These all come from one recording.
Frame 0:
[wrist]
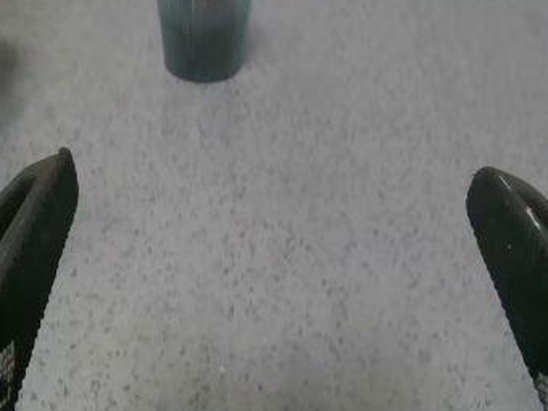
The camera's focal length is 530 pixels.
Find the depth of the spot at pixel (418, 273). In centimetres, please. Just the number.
33.0
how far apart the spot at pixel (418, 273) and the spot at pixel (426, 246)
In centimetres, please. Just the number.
2.3
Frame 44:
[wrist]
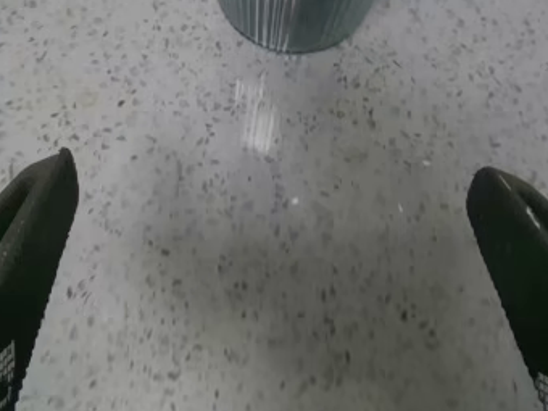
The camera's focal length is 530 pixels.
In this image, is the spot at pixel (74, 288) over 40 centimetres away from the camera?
no
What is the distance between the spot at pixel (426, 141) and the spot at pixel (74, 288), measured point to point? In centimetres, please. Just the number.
15.7
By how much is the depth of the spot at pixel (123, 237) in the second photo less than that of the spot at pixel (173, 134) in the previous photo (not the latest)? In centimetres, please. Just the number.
18.9
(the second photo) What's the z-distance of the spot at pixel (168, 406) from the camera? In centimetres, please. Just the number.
19.2
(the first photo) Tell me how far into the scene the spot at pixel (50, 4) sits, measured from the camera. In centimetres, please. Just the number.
51.6
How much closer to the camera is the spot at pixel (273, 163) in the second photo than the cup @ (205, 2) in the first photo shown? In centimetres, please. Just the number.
18.0
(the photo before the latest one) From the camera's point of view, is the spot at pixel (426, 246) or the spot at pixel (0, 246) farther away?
spot at pixel (426, 246)
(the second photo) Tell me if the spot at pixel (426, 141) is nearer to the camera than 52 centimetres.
yes
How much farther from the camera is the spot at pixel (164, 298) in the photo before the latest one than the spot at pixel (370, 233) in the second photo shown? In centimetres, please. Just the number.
8.2
